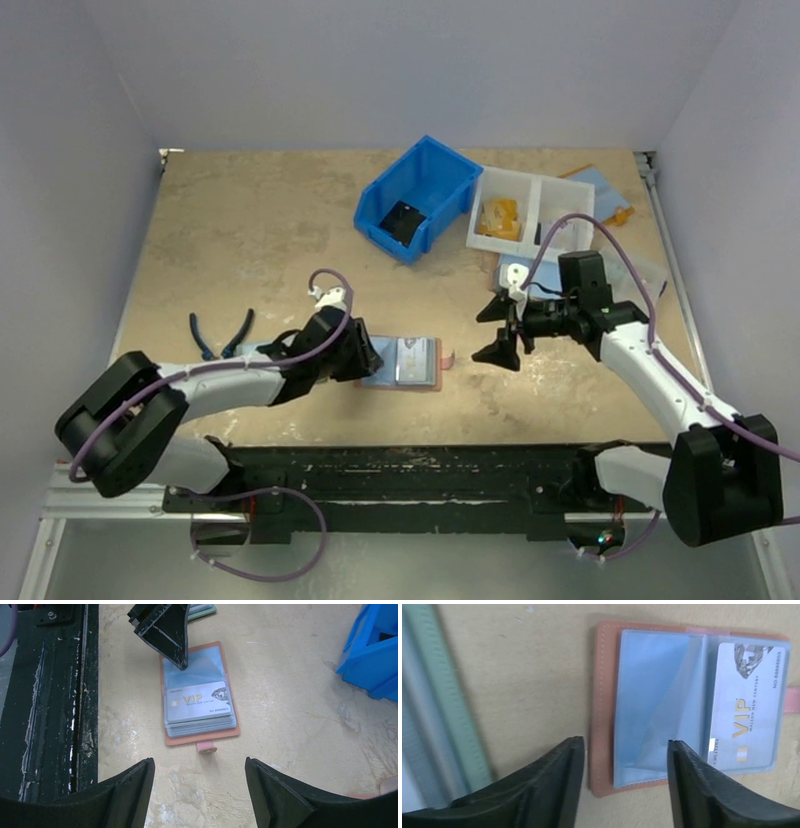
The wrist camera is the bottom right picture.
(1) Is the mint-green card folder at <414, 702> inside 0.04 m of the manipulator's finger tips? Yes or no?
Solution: no
